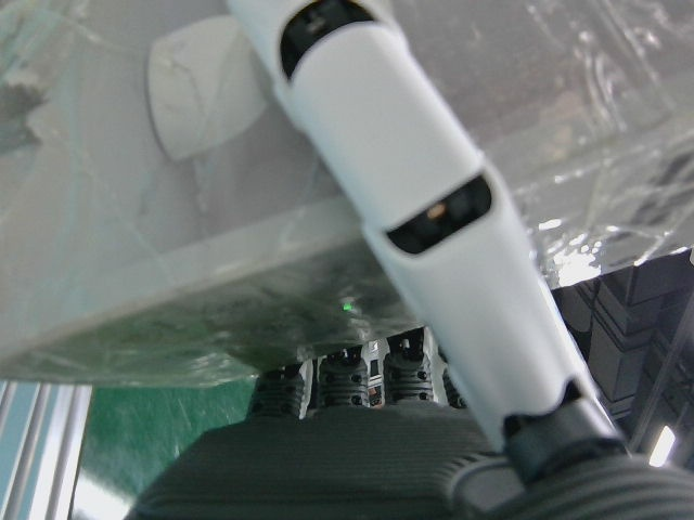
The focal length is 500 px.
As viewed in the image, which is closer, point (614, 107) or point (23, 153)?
point (614, 107)

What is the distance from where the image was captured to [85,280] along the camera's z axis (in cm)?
9.4

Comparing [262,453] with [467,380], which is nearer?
[467,380]

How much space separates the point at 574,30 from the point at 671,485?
0.064 m

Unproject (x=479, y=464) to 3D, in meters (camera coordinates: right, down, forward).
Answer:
(0.020, 0.031, 0.076)

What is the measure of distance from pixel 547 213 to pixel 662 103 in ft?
0.076

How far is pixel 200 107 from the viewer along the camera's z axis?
0.301ft

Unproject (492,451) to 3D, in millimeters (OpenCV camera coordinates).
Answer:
(24, 31, 84)

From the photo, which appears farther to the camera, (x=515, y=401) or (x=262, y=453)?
(x=262, y=453)

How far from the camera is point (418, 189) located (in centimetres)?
6.2

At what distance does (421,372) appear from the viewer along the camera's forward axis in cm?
17.3

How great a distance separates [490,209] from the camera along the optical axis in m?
0.063

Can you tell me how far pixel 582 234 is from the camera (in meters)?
0.101

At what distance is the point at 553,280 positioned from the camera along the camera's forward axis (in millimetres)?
131

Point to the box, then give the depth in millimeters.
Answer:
[164, 272], 88 millimeters

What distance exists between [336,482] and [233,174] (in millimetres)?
54

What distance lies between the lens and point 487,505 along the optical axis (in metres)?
0.070
